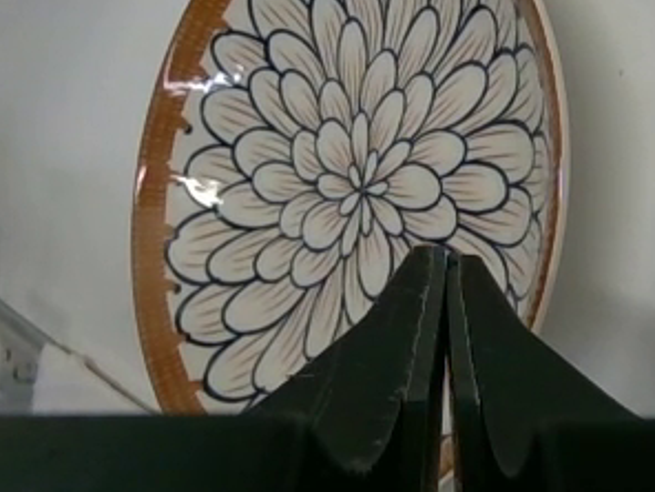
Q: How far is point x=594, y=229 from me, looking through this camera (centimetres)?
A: Around 22.5 cm.
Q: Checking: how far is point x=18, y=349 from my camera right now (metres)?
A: Looks like 0.489 m.
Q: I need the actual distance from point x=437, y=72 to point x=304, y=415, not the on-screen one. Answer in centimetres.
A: 19.6 cm
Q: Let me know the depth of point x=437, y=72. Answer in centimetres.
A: Its depth is about 26.2 cm.
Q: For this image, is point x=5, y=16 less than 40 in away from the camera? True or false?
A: True.
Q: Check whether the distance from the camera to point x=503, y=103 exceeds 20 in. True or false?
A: False.
